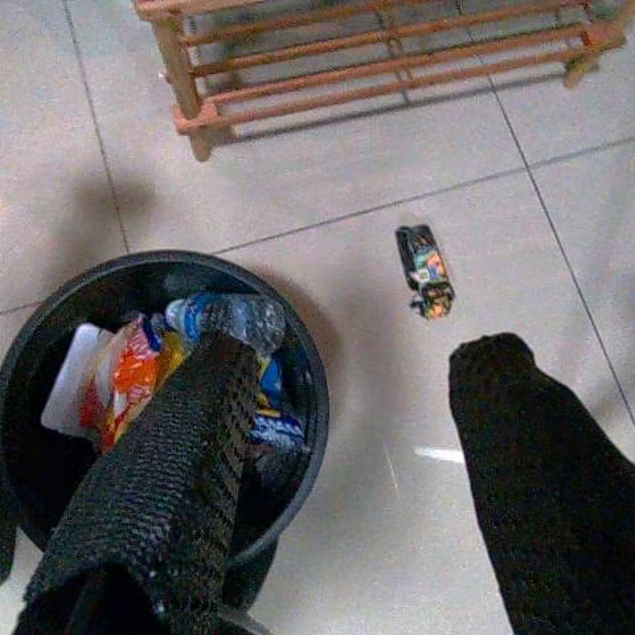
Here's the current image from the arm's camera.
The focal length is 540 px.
<question>What's the camera's distance to the small dark wrapper @ (x=425, y=271), in centimetres? Round it. Answer in JSON.</question>
<answer>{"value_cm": 67}</answer>
<question>How wide must the gripper open to fit around the small dark wrapper @ (x=425, y=271), in centimetres? Round it. Answer in JSON.</question>
<answer>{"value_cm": 5}</answer>
<question>The small dark wrapper @ (x=425, y=271) — how long is it, in centimetres? Round it. Answer in JSON.</question>
<answer>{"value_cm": 12}</answer>
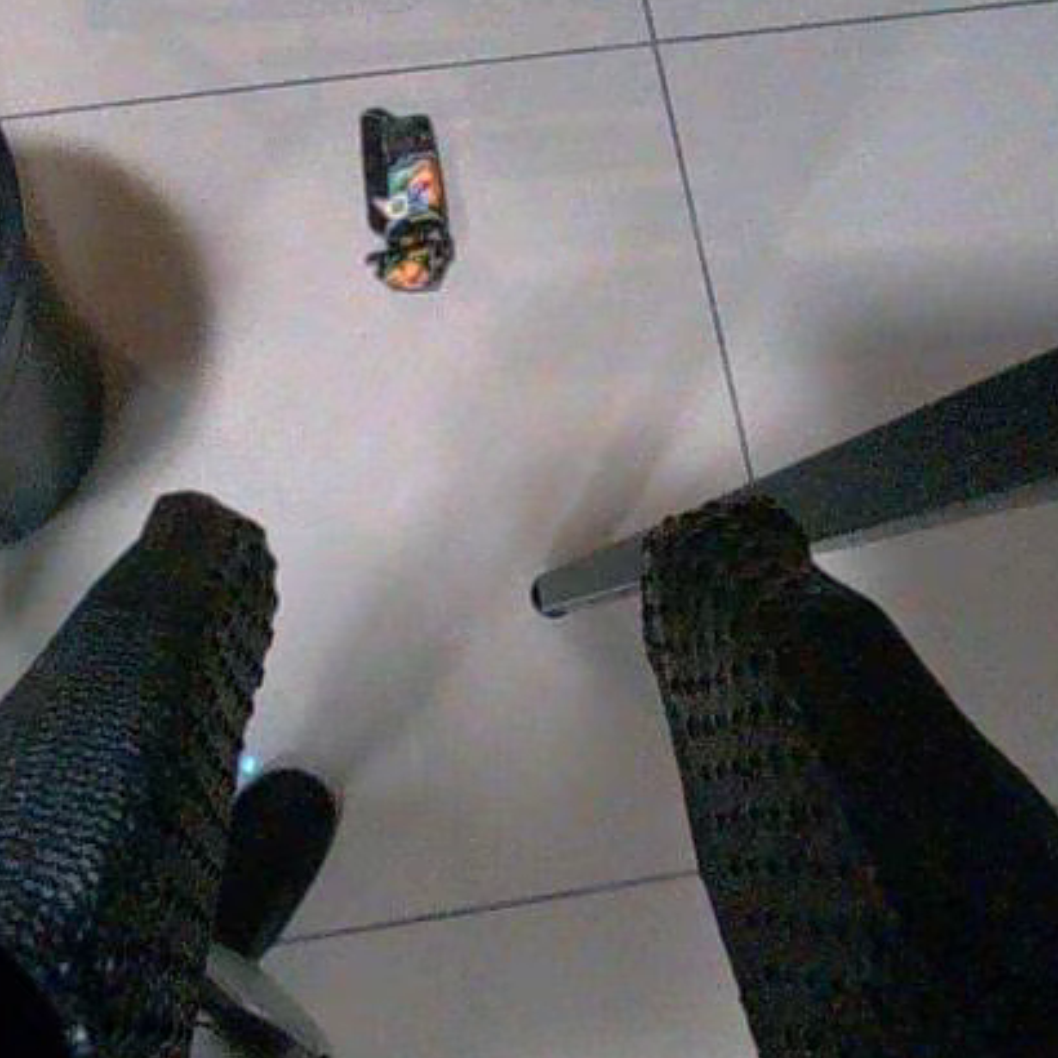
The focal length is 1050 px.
<question>What's the camera's distance to the small dark wrapper @ (x=406, y=194), in centimetres? Round it. Answer in JSON.</question>
<answer>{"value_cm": 67}</answer>
